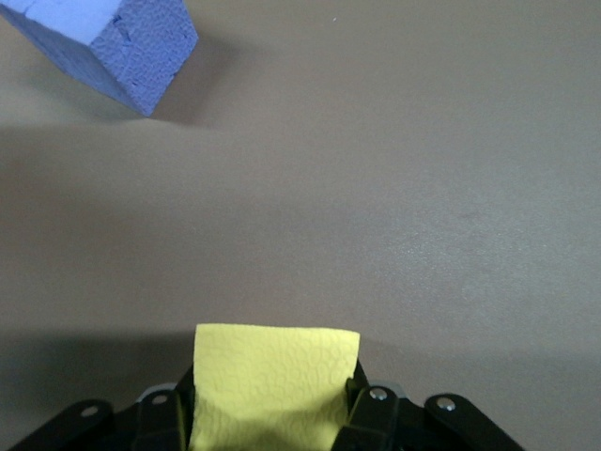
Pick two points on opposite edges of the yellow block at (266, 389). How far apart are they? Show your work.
True size ≈ 4.9 cm
Edges: (195, 387), (343, 393)
Size in pixels = √((343 - 195)² + (393 - 387)²) = 148 px
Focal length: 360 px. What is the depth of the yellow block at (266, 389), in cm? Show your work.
Distance from the camera = focal length · true size / size in pixels = 360 · 4.9 / 148 = 11.9 cm
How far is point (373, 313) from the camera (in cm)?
18.8
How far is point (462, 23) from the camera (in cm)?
22.1
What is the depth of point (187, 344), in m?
0.185
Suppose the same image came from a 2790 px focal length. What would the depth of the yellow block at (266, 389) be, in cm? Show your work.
Distance from the camera = focal length · true size / size in pixels = 2790 · 4.9 / 148 = 92.4 cm
